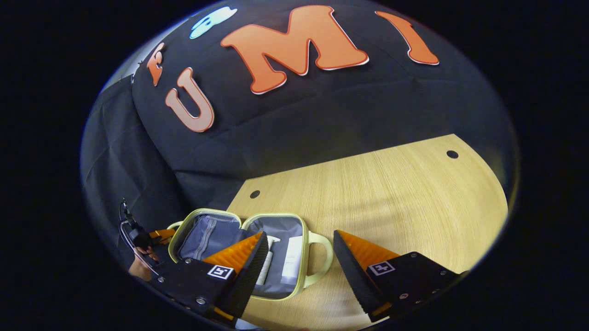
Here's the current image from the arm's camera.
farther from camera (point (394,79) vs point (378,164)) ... point (378,164)
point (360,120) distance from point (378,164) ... 19.0 centimetres
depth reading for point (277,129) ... 48.6 centimetres
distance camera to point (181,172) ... 65.7 centimetres
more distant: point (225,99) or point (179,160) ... point (179,160)
